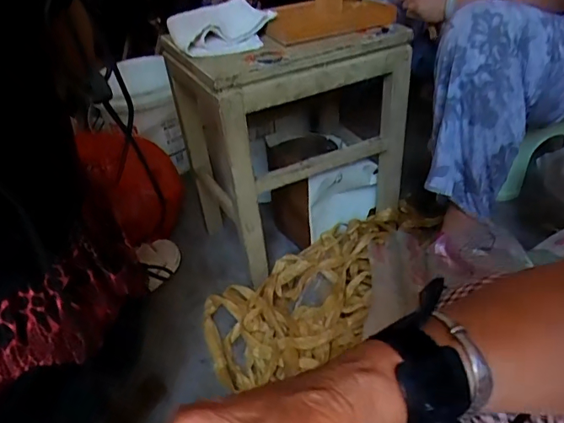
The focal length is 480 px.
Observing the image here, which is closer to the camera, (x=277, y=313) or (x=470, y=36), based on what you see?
(x=470, y=36)

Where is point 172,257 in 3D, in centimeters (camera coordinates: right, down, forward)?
(-23.3, 9.8, 102.2)

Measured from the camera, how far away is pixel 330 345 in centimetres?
74.0

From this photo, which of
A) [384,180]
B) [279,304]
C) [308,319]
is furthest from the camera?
[384,180]

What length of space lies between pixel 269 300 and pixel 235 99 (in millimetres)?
371

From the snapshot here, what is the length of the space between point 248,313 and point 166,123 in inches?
21.41

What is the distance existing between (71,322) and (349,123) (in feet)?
2.55

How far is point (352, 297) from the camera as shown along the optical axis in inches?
33.75

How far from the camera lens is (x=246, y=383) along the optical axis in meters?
0.79

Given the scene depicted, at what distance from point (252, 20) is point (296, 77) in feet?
0.46

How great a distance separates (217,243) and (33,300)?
0.64m

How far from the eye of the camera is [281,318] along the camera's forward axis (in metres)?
0.84

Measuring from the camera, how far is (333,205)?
3.349ft

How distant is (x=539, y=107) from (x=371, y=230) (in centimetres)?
38.0

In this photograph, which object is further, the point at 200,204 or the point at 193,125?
the point at 200,204

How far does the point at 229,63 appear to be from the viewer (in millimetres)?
676

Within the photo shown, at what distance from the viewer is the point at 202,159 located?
3.120ft

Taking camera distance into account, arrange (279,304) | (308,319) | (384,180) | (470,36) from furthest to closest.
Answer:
(384,180) → (279,304) → (308,319) → (470,36)

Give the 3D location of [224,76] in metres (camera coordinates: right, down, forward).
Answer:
(-0.080, -0.188, 0.670)

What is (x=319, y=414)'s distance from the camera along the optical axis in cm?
20.8

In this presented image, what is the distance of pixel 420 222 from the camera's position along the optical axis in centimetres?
105.4

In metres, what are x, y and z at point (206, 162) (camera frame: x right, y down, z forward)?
(-0.150, -0.098, 0.955)

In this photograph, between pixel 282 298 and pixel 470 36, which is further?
pixel 282 298
